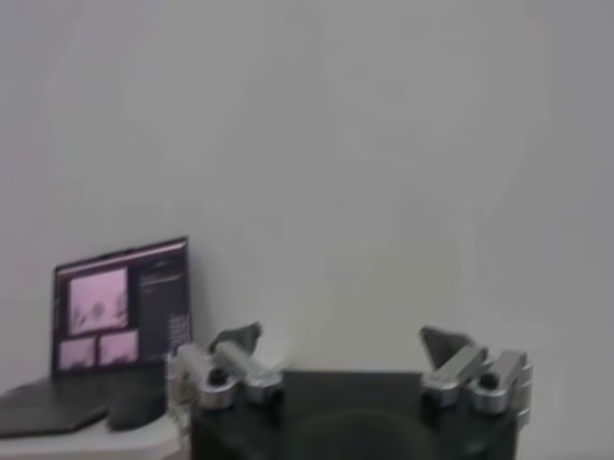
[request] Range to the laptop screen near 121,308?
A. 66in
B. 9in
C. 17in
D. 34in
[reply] D.
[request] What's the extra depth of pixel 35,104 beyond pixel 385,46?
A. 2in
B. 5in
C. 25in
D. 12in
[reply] D.
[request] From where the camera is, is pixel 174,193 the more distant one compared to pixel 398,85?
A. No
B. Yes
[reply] B.
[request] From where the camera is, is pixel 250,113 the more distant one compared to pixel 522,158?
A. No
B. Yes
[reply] B.
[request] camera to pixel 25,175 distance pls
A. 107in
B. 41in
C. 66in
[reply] B.
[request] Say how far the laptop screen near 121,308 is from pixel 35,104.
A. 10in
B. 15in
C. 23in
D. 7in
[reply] C.
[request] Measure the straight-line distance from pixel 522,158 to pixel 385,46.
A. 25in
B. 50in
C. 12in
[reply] C.
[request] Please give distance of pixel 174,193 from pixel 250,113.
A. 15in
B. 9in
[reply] B.
